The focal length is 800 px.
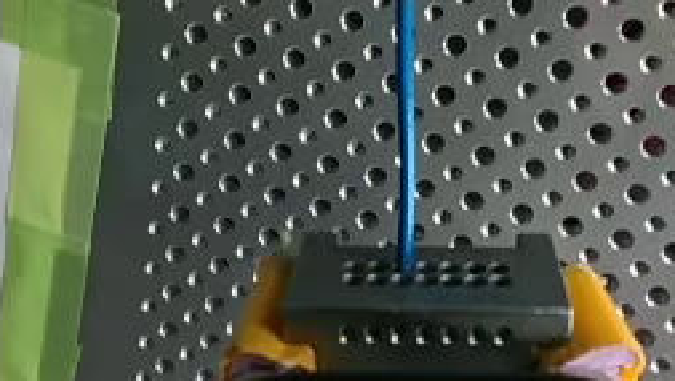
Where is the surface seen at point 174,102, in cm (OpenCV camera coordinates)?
(-6.6, -3.6, 33.4)

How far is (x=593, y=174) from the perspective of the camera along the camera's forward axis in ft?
0.979

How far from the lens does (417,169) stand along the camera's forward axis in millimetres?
316

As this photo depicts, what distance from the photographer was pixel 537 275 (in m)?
0.119

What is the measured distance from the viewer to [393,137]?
0.315 meters

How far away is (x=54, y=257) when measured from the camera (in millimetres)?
380

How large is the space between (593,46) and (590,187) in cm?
5.4

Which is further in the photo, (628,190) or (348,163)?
(348,163)

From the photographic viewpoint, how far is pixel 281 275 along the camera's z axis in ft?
0.434

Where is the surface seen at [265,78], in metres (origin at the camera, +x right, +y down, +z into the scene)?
(-0.028, -0.044, 0.321)

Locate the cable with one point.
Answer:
[409,41]

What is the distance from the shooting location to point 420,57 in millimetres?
299

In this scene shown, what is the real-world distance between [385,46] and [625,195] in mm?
108

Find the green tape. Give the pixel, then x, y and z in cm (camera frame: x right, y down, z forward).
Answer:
[49,97], at (-11.9, -3.9, 34.8)

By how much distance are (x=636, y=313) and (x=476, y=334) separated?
0.225 meters

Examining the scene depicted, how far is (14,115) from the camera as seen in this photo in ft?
1.171

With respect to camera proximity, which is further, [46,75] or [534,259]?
[46,75]

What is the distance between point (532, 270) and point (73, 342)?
32.1cm

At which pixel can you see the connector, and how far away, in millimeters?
[422, 297], 117 millimeters

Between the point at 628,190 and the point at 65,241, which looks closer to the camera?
the point at 628,190
